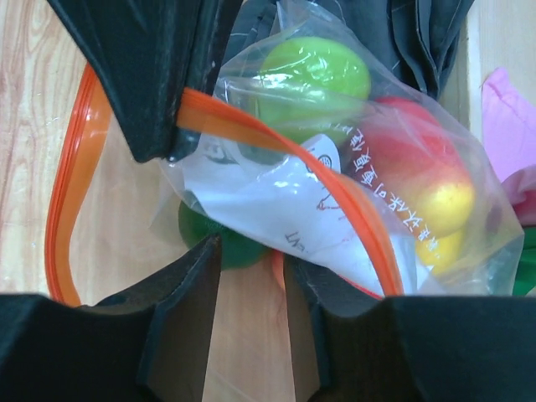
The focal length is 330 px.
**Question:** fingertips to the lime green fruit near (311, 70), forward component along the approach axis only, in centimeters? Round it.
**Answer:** The lime green fruit near (311, 70) is 9 centimeters ahead.

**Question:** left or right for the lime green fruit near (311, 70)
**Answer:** Right, no doubt.

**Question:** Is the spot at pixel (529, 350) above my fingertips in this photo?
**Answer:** No.

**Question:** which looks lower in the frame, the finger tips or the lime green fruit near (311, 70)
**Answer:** The finger tips are lower in the frame.

